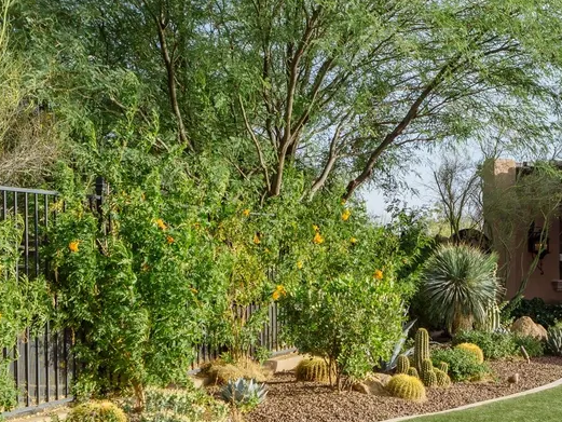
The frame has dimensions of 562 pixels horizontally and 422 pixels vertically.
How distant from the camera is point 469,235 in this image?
826 inches

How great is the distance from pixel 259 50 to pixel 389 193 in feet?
16.9

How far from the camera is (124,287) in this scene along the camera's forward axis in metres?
8.73

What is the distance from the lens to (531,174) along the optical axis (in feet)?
67.3

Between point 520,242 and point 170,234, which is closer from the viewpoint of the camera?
point 170,234

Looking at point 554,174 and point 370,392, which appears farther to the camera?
point 554,174

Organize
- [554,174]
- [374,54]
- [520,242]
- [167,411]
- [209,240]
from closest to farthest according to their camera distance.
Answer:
1. [167,411]
2. [209,240]
3. [374,54]
4. [554,174]
5. [520,242]

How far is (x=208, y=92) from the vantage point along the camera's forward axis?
11842mm

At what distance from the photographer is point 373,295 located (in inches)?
409

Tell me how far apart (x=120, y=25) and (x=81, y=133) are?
1725 mm

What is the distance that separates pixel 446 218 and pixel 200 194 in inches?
568

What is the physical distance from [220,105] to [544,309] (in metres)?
9.14

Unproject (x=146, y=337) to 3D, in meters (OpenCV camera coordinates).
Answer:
(-1.16, 1.10, 8.79)

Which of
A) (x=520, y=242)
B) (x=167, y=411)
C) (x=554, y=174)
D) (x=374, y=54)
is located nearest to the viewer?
(x=167, y=411)

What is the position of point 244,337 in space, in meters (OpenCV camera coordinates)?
(-0.39, 1.36, 10.73)

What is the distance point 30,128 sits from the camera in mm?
11601

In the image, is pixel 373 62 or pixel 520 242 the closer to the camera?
pixel 373 62

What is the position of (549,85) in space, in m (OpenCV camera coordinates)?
(3.44, -1.62, 12.48)

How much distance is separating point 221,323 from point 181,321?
1.33m

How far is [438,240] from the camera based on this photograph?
1846 cm

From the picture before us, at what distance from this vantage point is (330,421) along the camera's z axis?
9471 millimetres

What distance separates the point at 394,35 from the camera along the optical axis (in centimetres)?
1103

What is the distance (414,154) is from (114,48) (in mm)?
4845
